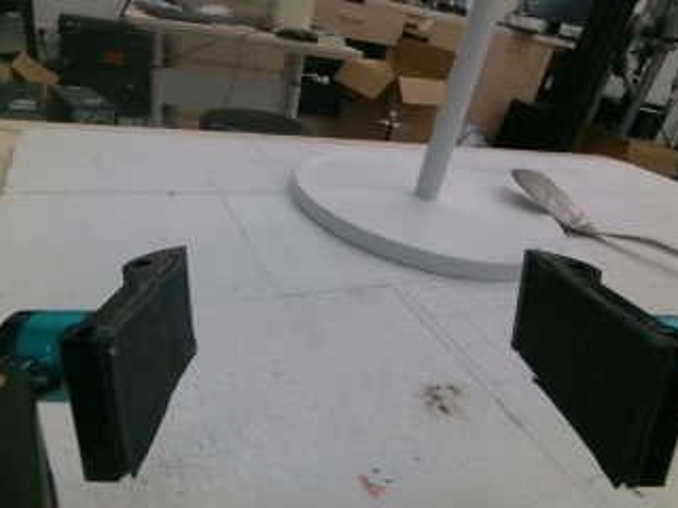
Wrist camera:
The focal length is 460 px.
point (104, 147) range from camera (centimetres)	35.6
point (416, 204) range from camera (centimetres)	34.8
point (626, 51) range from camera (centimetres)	320.5
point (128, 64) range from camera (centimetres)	244.9
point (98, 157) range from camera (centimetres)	33.7
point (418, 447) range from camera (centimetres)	16.6
